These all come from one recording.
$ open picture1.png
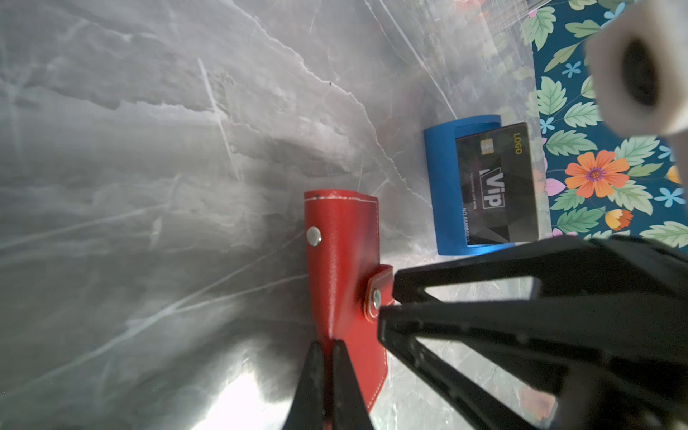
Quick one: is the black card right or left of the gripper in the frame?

Right

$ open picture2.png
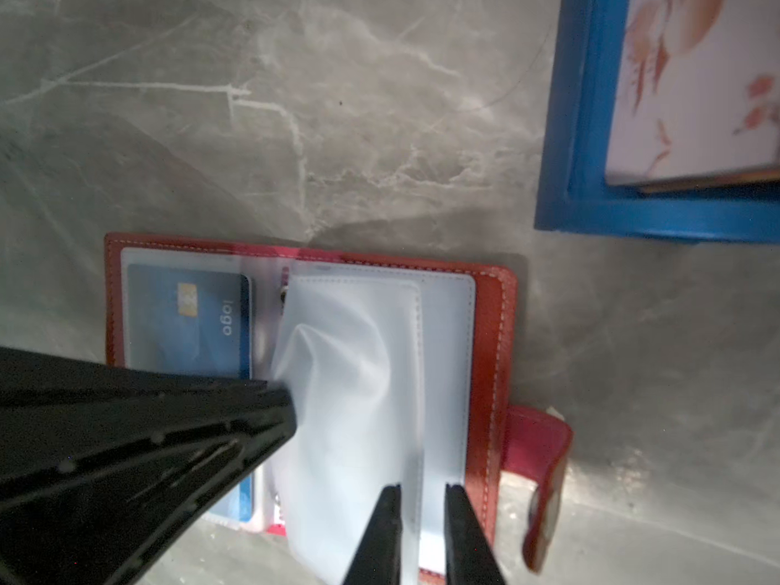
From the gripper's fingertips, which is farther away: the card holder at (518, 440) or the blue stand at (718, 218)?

The blue stand

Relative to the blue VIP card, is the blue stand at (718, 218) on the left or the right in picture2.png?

Right

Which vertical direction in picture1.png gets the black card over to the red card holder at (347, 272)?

Down

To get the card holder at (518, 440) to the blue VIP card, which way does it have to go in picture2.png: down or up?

Up

